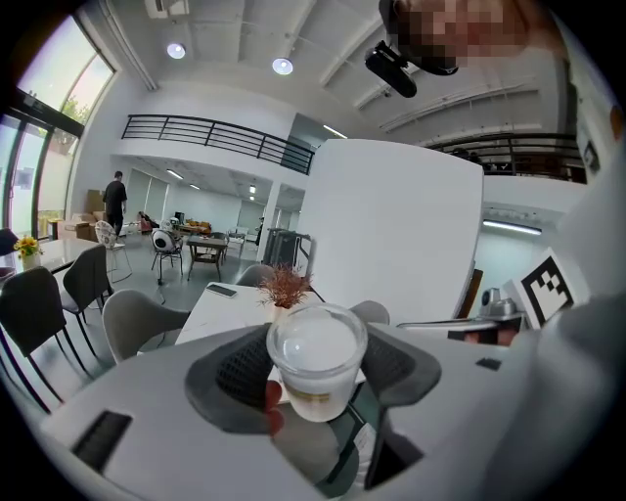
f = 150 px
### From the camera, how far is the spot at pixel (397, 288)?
About 131.1 centimetres

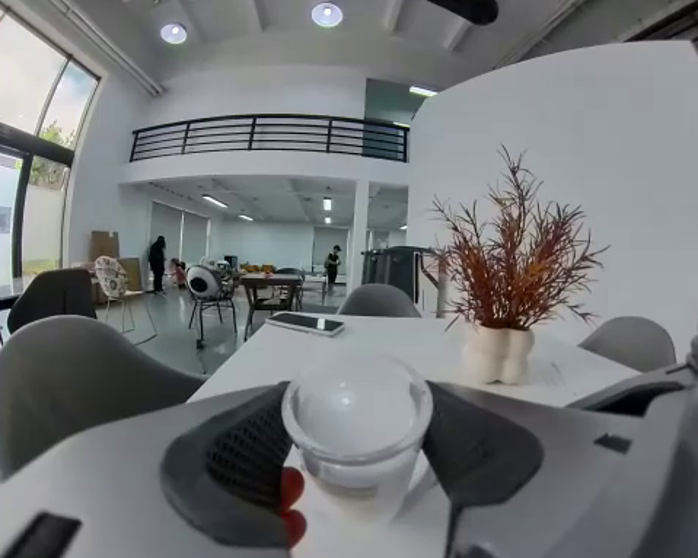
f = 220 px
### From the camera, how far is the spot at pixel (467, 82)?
About 183.7 centimetres

